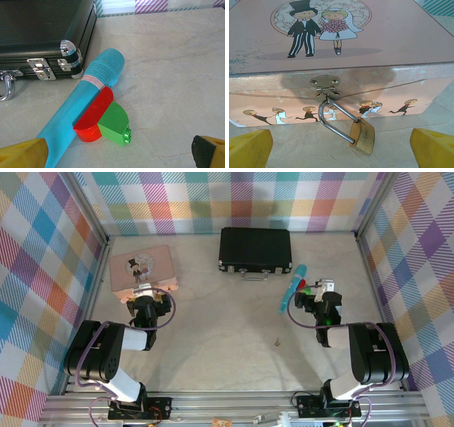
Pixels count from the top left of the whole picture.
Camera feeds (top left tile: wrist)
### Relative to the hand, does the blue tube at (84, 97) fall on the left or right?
Left

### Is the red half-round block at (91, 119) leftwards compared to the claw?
Yep

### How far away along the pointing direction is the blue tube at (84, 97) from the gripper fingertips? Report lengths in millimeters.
80 millimeters

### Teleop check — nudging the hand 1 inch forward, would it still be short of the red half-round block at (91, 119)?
Yep

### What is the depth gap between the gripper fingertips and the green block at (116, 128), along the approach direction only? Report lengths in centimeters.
4.5 centimeters

